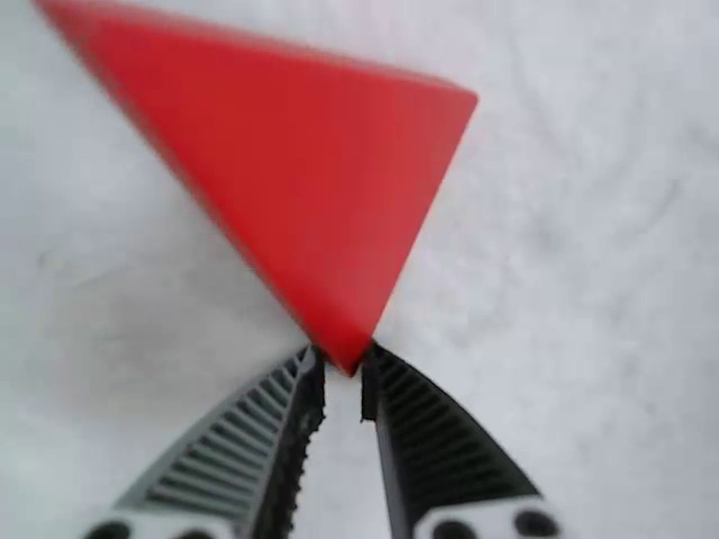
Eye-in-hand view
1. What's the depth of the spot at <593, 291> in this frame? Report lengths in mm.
It's roughly 112 mm from the lens.
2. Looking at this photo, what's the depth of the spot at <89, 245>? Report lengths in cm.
Roughly 10.6 cm from the viewpoint.
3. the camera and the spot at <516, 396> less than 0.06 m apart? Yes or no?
No.
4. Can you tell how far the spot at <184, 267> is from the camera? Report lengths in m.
I'd say 0.108 m.
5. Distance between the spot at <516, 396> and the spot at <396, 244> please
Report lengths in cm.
Estimated: 5.3 cm.
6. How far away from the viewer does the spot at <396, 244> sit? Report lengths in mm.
103 mm, roughly.
